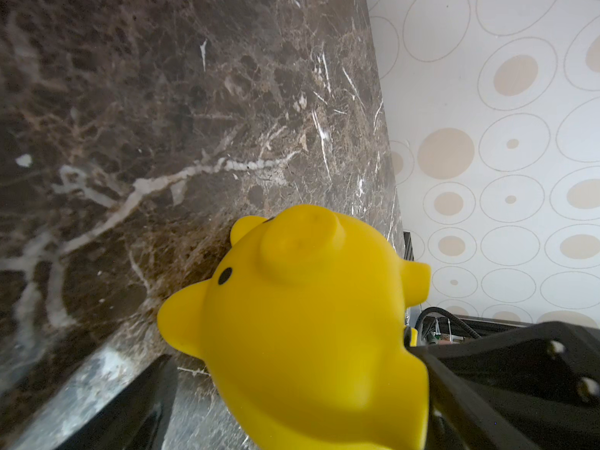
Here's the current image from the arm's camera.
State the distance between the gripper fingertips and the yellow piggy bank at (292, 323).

0.023 metres

